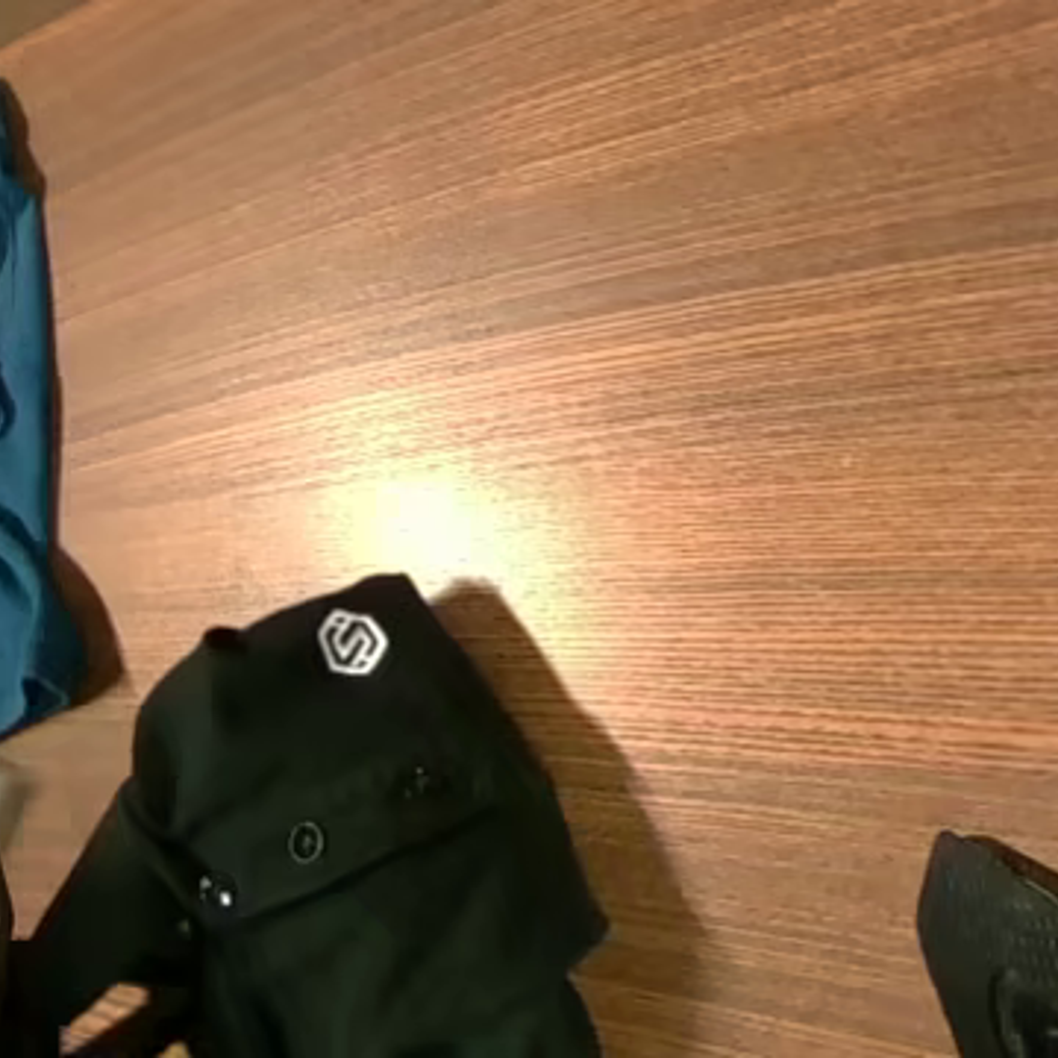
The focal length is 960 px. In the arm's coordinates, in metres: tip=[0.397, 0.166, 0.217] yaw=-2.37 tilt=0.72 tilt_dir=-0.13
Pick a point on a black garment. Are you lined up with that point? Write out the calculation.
Black garment: pixel (327, 880)
Spot straight below the gripper: (838, 719)
Offset right in the image ~ -0.107 m
Offset up in the image ~ -0.037 m
Image right, in the arm's axes = (cos(yaw), sin(yaw)) = (cos(-2.37), sin(-2.37)) = (-0.717, -0.697)
Image up, in the arm's axes = (-sin(yaw), cos(yaw)) = (0.697, -0.717)
Move = offset right * image right + offset up * image up = -0.107 * (-0.717, -0.697) + (-0.037) * (0.697, -0.717) = (0.051, 0.101) m
Goal = tip + move = (0.397, 0.166) + (0.051, 0.101) = (0.448, 0.267) m
Distance to move = sqrt(0.051**2 + 0.101**2) = 0.113 m
Lined up (within 0.02 m)? 0.113 >= 0.02, so no
